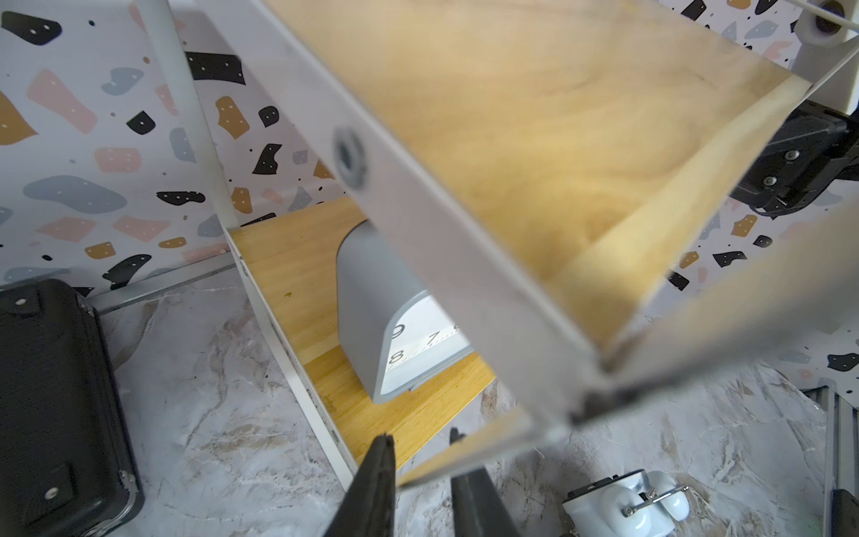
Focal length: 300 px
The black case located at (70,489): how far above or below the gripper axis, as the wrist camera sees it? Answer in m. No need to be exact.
0.12 m down
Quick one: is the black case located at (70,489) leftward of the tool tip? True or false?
true
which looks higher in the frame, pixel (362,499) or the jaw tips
the jaw tips
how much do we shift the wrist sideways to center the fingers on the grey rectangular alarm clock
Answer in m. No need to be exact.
0.01 m left
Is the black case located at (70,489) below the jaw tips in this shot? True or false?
true
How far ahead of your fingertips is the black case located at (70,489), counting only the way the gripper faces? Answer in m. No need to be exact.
0.06 m
